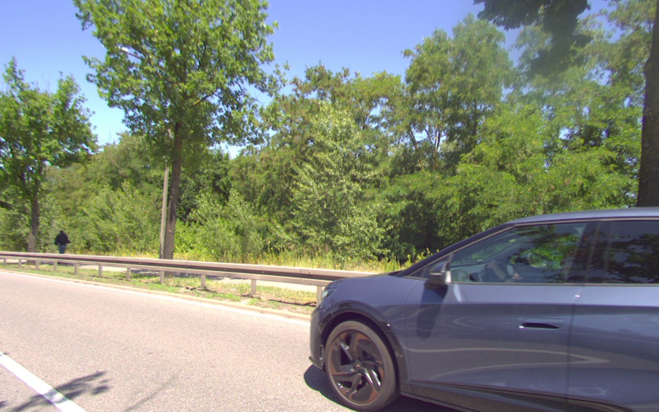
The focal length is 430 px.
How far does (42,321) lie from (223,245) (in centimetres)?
1505

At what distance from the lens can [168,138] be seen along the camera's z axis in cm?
1300

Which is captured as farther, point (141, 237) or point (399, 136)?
point (141, 237)

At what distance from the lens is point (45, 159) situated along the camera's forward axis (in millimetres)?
20959

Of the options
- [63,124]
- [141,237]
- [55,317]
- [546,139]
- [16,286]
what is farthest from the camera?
[141,237]

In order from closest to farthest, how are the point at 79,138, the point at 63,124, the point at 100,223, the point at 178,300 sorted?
the point at 178,300
the point at 63,124
the point at 79,138
the point at 100,223

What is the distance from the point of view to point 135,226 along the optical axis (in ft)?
93.6

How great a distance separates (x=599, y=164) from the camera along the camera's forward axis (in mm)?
13916

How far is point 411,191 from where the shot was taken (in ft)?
65.5

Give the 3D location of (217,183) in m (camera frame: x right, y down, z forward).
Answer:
(-10.24, -2.00, 40.00)

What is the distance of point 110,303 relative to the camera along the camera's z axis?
9.38 meters

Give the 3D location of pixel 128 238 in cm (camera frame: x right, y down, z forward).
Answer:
(-1316, 207, 2863)

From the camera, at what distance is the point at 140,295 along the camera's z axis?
1037 cm

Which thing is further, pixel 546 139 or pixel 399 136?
pixel 399 136

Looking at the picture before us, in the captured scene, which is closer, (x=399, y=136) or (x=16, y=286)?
(x=16, y=286)

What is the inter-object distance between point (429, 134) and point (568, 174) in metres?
12.9

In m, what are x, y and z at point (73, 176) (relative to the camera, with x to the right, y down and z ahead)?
(-29.66, -3.29, 51.12)

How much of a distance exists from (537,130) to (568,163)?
13.5ft

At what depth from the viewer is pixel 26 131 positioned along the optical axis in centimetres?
1951

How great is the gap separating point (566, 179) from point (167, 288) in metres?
12.2

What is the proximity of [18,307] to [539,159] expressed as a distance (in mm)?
16365

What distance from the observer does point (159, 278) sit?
1419 centimetres

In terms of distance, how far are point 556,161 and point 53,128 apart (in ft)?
71.9
